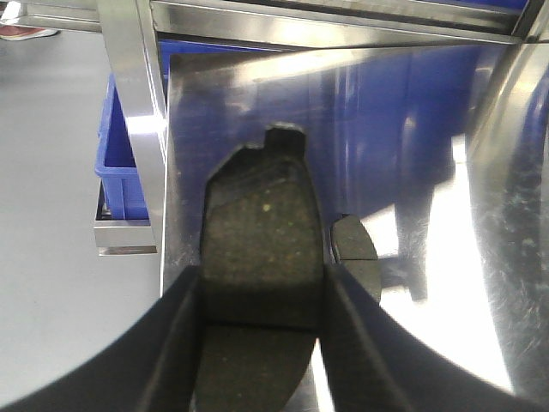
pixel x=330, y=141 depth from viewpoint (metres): 0.485
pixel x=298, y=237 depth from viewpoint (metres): 0.107
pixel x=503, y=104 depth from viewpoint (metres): 0.539
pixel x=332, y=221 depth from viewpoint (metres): 0.406
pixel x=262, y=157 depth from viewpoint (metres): 0.110
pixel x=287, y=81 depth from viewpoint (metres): 0.557
